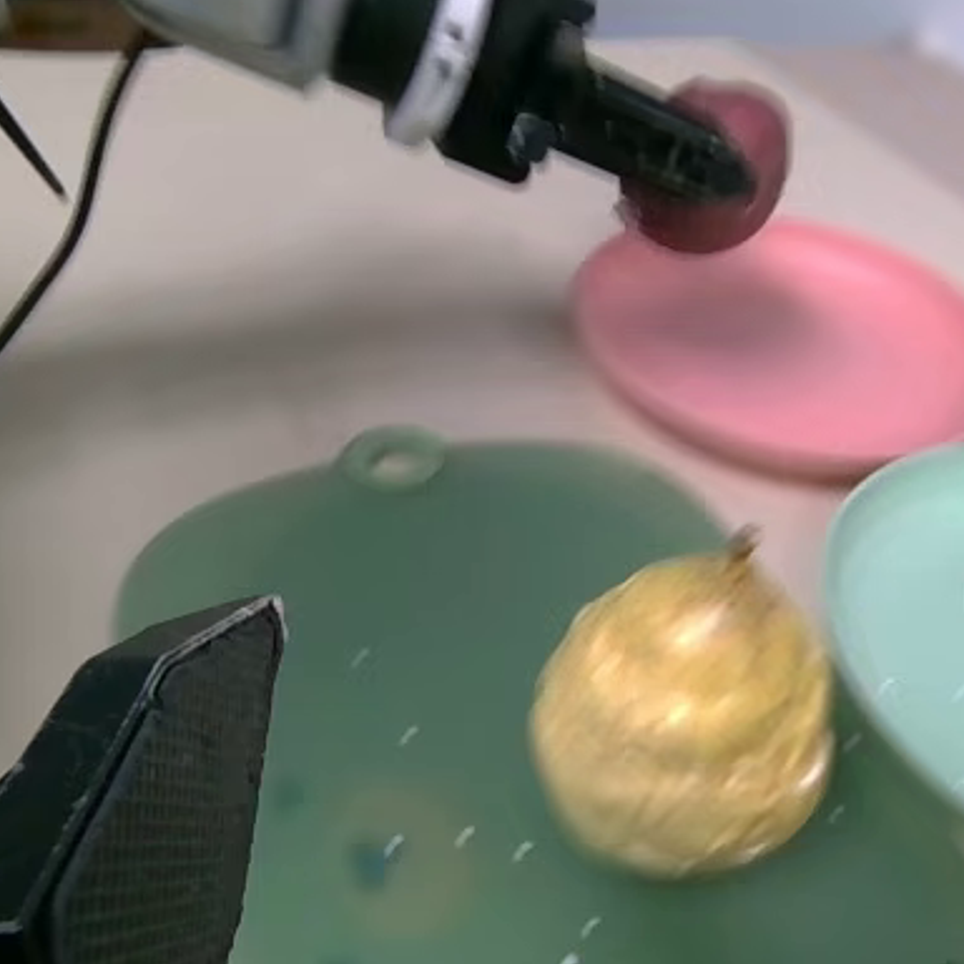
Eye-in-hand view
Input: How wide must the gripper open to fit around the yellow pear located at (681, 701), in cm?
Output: About 7.3 cm
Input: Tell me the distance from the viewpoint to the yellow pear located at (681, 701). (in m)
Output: About 0.217 m
